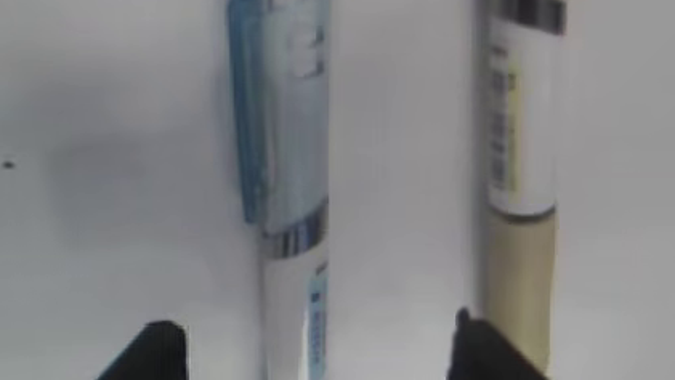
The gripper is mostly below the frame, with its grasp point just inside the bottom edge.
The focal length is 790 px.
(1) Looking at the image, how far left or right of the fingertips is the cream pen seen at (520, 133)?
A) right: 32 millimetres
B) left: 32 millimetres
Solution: A
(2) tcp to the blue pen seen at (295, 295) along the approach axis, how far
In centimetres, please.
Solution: 2.1 centimetres
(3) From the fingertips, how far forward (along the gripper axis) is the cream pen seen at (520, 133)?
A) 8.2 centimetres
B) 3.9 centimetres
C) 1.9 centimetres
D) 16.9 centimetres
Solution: C
